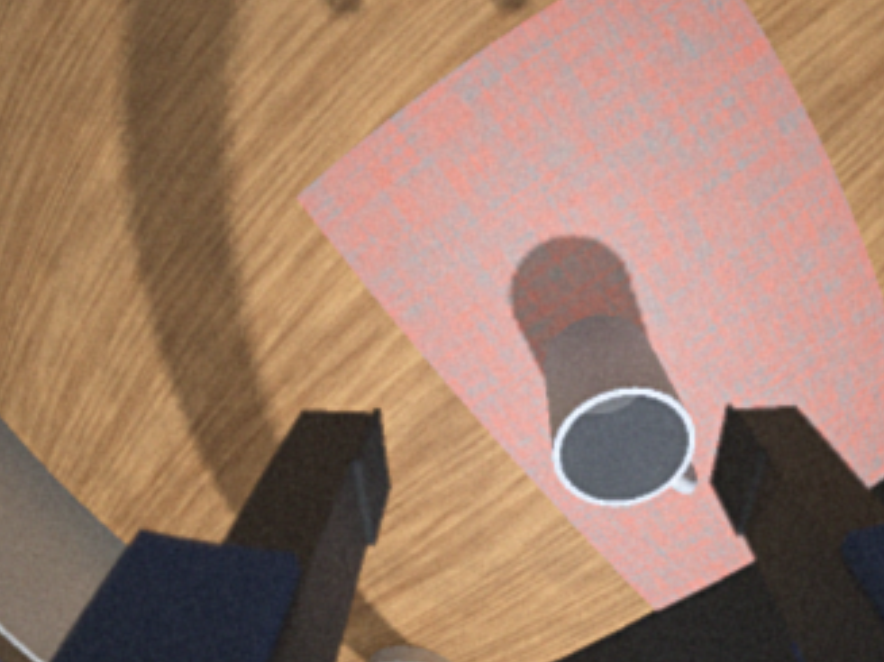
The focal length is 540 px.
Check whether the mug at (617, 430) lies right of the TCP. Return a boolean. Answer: true
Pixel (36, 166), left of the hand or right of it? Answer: left
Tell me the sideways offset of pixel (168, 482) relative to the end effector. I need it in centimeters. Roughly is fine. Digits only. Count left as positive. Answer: +29
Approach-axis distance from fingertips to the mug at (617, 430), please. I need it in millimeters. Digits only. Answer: 186
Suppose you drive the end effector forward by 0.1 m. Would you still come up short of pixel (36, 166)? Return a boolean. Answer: true
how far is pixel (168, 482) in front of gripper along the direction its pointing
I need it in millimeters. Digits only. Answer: 222
